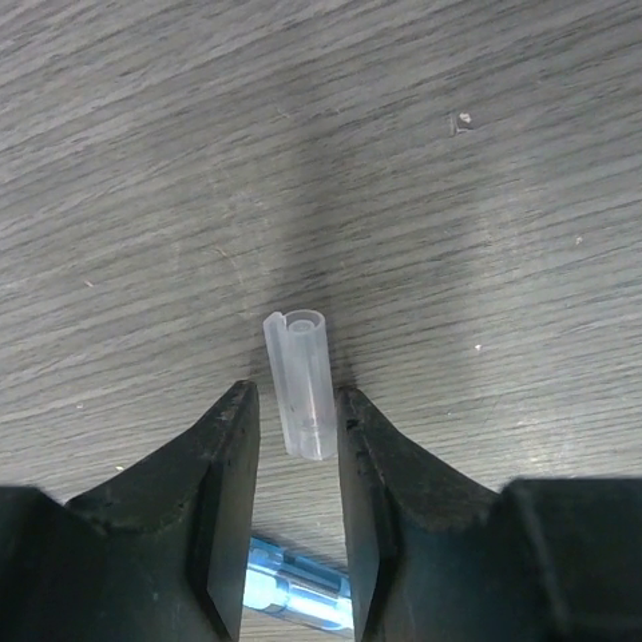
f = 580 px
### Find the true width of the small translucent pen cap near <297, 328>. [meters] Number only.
0.014

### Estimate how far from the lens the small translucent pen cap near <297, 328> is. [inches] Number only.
5.5

